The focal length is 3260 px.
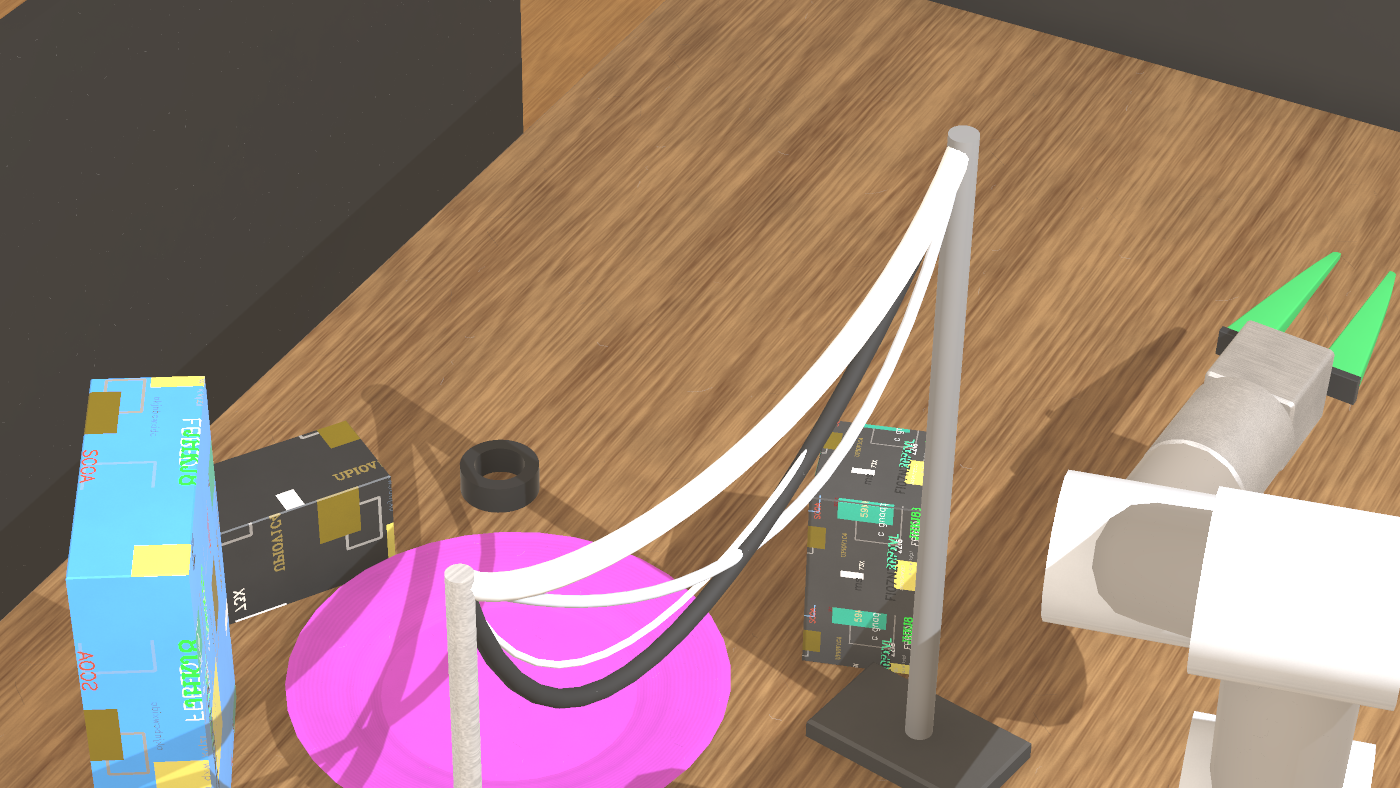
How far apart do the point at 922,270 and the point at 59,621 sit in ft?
2.040

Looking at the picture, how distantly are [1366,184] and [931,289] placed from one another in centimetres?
35.1

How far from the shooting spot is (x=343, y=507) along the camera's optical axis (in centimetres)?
196.3

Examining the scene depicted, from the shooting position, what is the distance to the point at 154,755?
1715 mm

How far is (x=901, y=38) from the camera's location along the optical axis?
2516 mm

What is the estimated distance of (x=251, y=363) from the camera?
256.9 cm

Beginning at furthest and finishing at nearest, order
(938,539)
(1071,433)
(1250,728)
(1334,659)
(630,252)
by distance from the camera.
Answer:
(630,252)
(1071,433)
(938,539)
(1250,728)
(1334,659)

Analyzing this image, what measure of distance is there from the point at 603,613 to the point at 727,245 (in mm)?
407

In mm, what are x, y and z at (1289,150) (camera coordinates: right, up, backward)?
(434, 179, -2399)

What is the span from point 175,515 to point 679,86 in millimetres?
871

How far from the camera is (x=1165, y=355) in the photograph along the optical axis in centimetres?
219.7

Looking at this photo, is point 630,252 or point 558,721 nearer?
point 558,721

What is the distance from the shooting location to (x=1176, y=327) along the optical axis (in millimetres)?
2223

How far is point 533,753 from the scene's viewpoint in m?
1.878

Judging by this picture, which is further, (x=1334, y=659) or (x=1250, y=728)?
(x=1250, y=728)

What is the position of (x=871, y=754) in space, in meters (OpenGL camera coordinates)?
(0.098, -0.206, -1.868)

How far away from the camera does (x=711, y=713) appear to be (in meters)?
1.890
